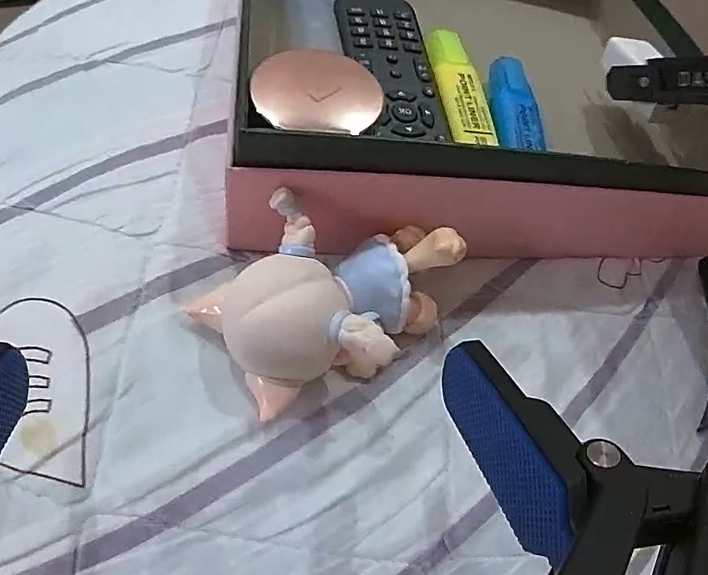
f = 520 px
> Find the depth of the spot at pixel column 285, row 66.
~15.9 cm
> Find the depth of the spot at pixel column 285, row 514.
~14.2 cm
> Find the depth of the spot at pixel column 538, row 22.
~31.0 cm
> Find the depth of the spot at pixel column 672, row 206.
~19.1 cm
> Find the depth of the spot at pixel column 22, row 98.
~19.1 cm
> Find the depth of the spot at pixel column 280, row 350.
~14.2 cm
